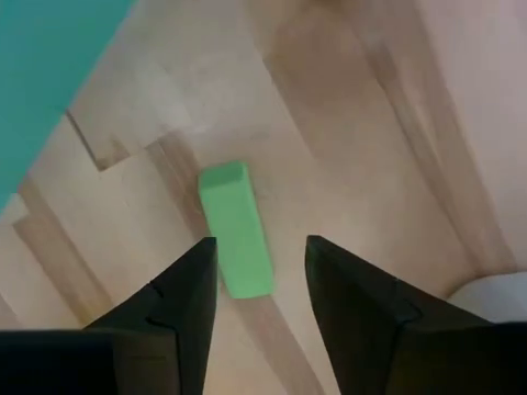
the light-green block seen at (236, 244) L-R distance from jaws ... left by 1 cm
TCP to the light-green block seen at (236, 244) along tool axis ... 4 cm
